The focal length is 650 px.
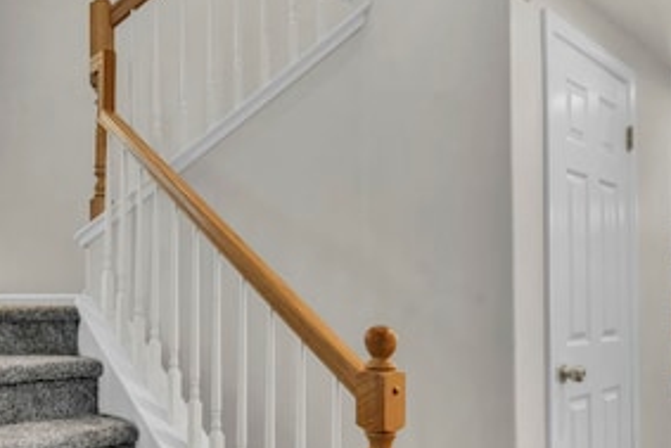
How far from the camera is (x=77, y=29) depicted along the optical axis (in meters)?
3.92

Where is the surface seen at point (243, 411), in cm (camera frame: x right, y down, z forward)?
(-26, 51, 172)

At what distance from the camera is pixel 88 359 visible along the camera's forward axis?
2.14 metres

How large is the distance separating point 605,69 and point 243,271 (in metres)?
1.82

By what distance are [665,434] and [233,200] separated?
2216mm

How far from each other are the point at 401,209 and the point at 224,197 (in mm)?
803

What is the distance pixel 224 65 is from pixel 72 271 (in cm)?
153

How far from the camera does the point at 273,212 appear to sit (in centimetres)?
263

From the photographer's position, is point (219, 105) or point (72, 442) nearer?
point (72, 442)

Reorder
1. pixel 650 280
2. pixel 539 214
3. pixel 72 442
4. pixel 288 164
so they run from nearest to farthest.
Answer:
pixel 72 442 → pixel 539 214 → pixel 288 164 → pixel 650 280

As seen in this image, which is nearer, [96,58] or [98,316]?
[98,316]

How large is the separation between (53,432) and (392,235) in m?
1.30

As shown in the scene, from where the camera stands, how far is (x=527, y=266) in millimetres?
2131

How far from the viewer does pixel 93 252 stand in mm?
2614

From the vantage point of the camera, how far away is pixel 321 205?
2541 millimetres

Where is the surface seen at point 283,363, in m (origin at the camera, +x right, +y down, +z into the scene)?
(-0.22, 0.55, 2.50)

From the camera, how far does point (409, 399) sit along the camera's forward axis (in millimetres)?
2237

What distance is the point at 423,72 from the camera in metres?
2.36

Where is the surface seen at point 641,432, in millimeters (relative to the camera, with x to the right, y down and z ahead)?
(1265, 898, 2887)

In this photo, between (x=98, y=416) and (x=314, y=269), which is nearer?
(x=98, y=416)

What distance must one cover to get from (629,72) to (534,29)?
0.92 m

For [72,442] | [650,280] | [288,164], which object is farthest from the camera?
[650,280]

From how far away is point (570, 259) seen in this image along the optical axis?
2.39m
